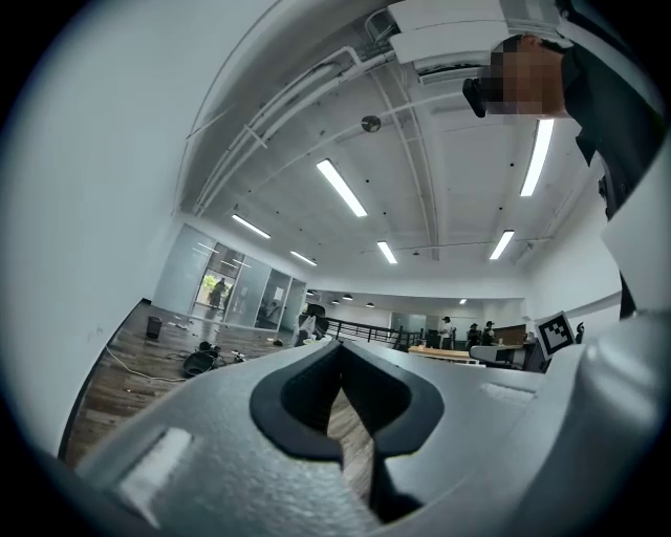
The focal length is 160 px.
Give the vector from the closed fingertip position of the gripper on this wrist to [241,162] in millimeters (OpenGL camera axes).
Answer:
(-1337, 1462, -1664)

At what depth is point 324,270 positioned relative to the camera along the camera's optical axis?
6839mm

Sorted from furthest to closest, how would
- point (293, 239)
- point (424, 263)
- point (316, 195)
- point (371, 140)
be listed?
point (293, 239), point (424, 263), point (316, 195), point (371, 140)

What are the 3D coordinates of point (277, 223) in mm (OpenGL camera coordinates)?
(-2061, 1353, -5141)

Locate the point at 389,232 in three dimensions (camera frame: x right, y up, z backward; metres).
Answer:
(1.477, 0.879, -4.306)

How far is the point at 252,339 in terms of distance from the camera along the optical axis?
3.555 metres

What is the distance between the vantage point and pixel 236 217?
138.05 inches

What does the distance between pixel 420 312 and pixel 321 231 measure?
466.9 centimetres

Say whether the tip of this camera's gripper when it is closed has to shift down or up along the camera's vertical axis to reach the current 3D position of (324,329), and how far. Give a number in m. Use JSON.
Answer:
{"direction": "down", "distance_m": 0.957}

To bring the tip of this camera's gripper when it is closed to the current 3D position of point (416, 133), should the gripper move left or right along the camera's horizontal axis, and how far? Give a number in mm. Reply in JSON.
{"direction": "right", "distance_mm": 1011}

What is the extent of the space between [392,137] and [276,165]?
226.3 cm

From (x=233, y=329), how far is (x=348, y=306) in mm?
4334

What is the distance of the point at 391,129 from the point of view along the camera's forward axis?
177.6 centimetres

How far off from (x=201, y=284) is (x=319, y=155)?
452.2cm

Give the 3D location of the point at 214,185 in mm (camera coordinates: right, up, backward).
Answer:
(-2461, 1567, -2497)

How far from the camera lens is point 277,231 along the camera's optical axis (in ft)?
18.428

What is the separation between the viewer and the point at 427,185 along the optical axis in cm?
233.1

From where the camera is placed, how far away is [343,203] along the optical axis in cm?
362.4

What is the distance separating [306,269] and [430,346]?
544.7 centimetres

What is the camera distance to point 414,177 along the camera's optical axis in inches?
87.65

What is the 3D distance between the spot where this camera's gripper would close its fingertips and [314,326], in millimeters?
2318

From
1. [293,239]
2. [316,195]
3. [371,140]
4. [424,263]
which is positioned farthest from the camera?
[293,239]

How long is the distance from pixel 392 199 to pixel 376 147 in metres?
1.246

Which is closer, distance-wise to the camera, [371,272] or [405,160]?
[405,160]

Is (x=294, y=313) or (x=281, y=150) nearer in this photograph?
(x=281, y=150)

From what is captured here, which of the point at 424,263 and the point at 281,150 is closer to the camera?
the point at 281,150

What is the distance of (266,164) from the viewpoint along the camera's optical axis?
2813 mm
